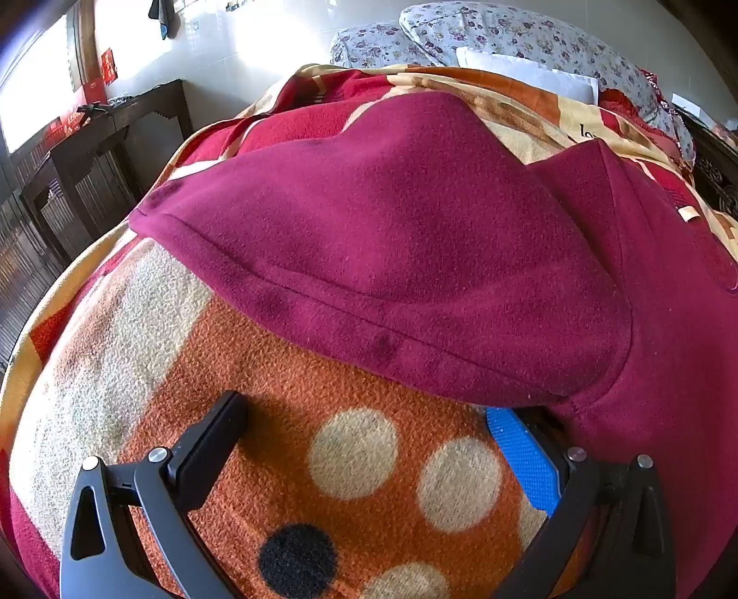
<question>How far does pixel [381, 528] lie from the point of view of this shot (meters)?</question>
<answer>about 0.075 meters</answer>
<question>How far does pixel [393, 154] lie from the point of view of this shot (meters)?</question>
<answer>about 0.104 meters</answer>
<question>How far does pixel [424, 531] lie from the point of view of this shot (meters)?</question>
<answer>about 0.074 meters</answer>
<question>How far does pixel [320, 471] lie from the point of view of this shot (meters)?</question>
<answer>about 0.088 meters</answer>
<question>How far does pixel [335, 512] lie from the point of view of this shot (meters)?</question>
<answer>about 0.079 meters</answer>
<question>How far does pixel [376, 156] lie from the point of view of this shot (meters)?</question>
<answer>about 0.108 meters</answer>
